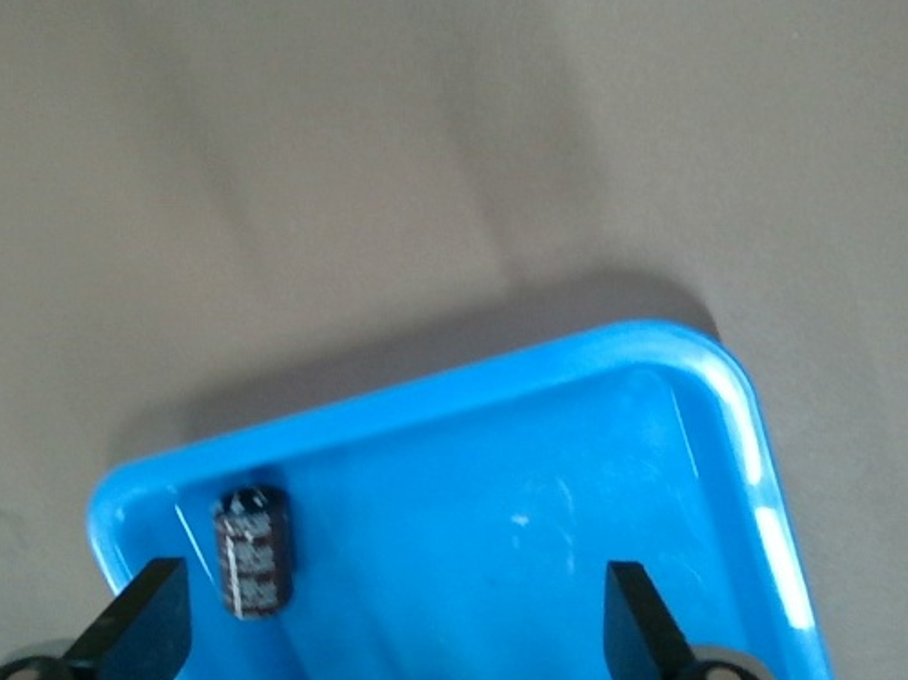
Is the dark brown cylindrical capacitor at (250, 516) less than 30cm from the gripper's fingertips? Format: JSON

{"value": true}

